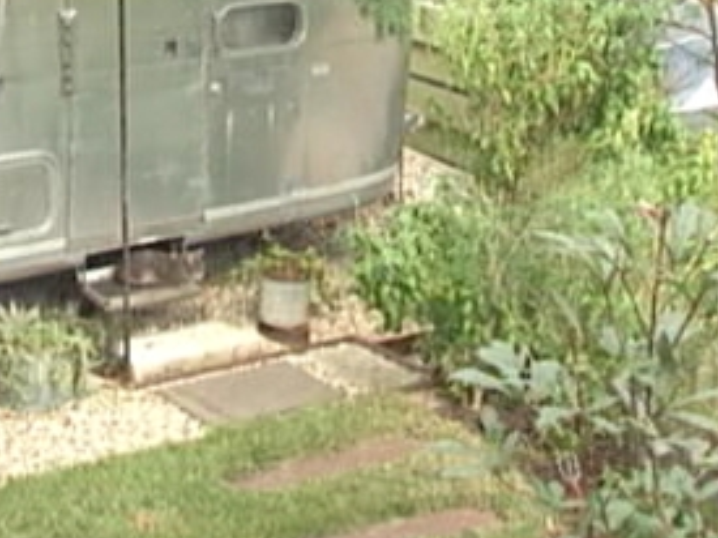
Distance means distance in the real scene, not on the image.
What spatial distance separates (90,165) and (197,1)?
92 cm

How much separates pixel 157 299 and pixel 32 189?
0.82 m

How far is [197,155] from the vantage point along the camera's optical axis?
28.2ft

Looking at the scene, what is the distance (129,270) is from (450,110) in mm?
1671

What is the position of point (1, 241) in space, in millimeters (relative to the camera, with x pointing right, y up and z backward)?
(-1595, 121, -8111)

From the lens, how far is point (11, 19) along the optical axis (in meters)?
7.87

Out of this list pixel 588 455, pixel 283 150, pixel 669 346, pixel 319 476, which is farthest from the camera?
pixel 283 150

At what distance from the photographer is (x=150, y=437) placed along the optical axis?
7658mm

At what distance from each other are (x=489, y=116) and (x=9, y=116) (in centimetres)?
210

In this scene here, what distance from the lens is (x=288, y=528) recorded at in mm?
6772

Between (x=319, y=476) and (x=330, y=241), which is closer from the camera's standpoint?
(x=319, y=476)

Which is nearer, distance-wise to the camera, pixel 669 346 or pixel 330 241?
pixel 669 346

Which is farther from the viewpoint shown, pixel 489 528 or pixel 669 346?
pixel 489 528

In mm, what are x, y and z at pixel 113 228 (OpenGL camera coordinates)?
(-1131, 186, -8408)

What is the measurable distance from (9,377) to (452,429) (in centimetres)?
191

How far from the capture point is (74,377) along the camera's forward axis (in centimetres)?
795

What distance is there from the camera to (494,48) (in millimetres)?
7891

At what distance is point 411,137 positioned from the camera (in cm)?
1052

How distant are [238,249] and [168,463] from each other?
7.90 feet

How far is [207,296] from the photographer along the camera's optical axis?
908cm

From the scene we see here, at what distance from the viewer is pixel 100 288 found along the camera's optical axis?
8.52 m

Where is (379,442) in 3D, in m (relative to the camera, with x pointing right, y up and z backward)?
(0.08, -0.71, -7.60)

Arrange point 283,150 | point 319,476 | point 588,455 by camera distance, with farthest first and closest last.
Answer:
point 283,150, point 319,476, point 588,455
